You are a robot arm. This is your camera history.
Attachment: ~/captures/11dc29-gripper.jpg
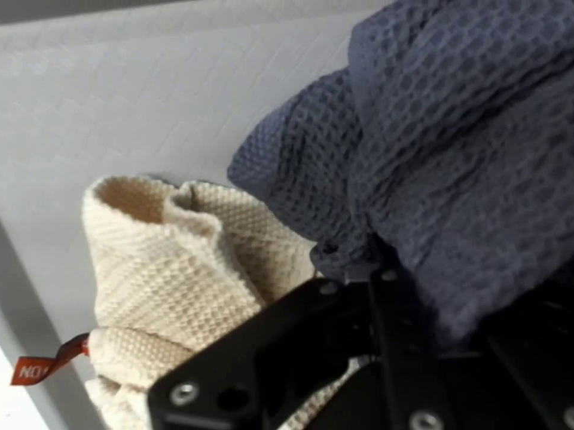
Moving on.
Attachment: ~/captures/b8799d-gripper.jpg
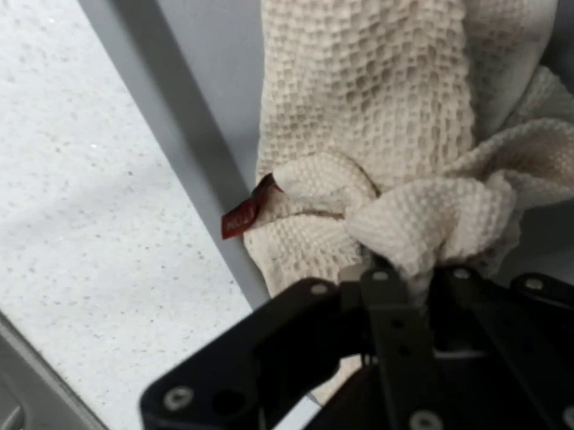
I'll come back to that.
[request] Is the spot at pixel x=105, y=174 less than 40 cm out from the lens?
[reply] Yep
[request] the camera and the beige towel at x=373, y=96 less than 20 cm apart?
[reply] Yep
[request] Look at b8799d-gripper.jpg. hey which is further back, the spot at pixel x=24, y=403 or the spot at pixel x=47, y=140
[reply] The spot at pixel x=24, y=403
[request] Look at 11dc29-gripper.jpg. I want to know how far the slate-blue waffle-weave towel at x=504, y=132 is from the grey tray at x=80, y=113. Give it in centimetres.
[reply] ~15.6 cm
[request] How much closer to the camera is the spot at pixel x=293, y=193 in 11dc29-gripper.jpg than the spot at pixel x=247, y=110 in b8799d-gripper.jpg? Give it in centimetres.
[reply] 2.8 cm
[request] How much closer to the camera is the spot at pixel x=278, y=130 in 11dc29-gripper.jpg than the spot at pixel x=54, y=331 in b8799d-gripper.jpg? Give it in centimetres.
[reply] 12.3 cm
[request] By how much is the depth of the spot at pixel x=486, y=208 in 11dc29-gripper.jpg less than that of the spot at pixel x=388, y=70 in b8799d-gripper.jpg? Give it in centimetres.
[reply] 2.2 cm
